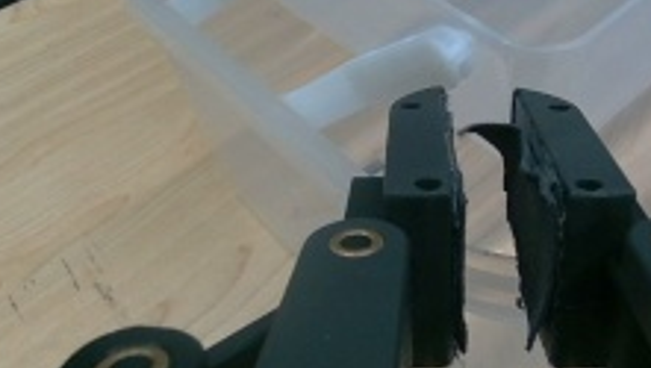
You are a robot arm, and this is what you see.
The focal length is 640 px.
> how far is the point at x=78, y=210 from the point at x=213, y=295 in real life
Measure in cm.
approx. 7.8 centimetres
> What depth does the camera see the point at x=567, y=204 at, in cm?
approx. 7.8 centimetres
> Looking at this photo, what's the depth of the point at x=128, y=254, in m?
approx. 0.259 metres
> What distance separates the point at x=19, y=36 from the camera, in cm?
approx. 37.2 centimetres
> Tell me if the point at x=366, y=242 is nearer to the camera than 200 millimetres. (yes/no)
yes
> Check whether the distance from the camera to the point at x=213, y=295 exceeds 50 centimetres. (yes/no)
no
